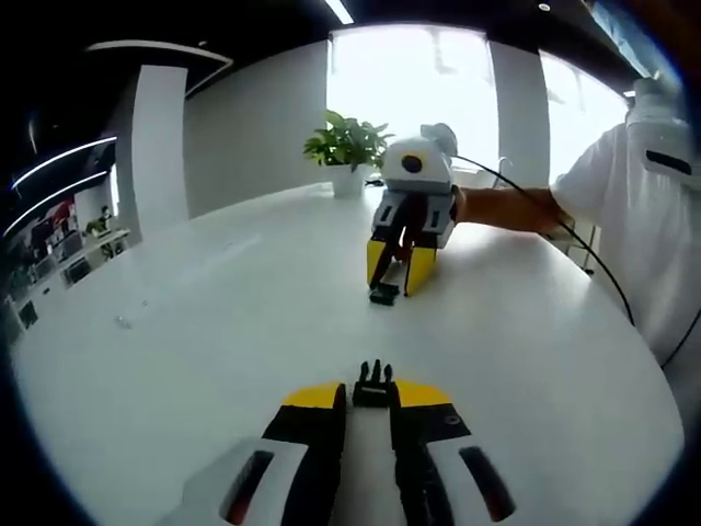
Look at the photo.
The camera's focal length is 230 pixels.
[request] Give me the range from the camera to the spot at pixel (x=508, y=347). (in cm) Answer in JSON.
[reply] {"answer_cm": 14.8}
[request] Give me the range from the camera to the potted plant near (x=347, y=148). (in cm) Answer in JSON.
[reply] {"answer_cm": 76.2}
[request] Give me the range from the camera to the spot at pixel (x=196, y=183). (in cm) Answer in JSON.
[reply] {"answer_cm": 235.1}
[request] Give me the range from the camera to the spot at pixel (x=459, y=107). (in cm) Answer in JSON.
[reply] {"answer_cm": 160.7}
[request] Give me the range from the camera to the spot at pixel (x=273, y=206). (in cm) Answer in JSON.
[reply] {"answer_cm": 75.4}
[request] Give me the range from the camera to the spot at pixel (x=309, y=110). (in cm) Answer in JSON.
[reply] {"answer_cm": 185.5}
